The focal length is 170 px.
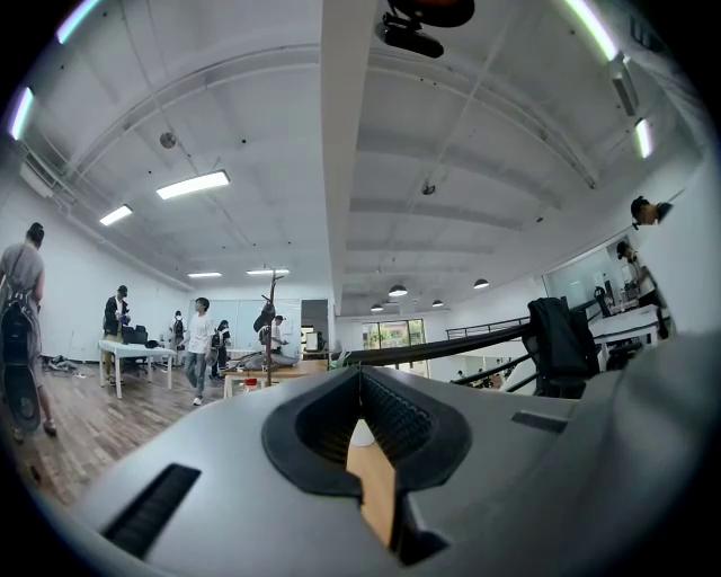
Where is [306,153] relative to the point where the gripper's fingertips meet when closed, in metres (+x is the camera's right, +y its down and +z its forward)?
(-0.889, -2.242, 2.188)

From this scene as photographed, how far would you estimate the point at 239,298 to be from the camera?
571.9 cm

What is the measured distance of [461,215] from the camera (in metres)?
3.904

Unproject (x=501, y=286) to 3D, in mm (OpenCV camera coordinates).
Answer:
(5941, -13, 5966)

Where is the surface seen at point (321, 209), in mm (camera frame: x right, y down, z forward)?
(-895, -1790, 3638)

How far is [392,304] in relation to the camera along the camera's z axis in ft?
25.723

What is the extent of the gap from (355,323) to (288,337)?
10.220 feet

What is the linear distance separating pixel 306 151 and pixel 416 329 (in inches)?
305.34

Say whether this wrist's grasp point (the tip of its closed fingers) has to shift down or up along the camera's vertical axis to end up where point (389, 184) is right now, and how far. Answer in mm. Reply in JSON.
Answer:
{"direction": "up", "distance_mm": 2108}

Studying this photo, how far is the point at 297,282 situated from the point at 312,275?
24.49 inches

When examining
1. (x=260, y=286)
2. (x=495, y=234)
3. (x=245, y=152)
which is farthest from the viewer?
(x=260, y=286)

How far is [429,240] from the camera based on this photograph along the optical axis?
5045 mm

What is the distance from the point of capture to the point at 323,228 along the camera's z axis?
430.7 centimetres

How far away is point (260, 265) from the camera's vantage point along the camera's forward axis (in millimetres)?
5976

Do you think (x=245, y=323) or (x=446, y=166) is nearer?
(x=446, y=166)

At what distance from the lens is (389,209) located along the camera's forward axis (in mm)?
3735

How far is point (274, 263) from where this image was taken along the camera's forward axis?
5.934m

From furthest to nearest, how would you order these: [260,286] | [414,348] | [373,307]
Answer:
[373,307] > [260,286] > [414,348]

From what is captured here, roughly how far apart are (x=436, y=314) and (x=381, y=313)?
2767 mm

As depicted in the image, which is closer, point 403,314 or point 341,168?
point 341,168

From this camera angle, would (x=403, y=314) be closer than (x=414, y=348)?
No

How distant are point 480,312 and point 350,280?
19.304 feet

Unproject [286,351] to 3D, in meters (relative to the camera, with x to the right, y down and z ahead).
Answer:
(-2.574, 2.227, 5.434)

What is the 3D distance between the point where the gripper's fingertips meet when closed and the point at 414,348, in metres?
0.816

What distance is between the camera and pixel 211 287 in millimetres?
5618

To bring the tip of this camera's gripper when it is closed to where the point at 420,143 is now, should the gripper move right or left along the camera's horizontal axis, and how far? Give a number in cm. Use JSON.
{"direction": "right", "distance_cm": 95.3}

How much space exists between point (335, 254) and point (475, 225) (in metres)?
4.448
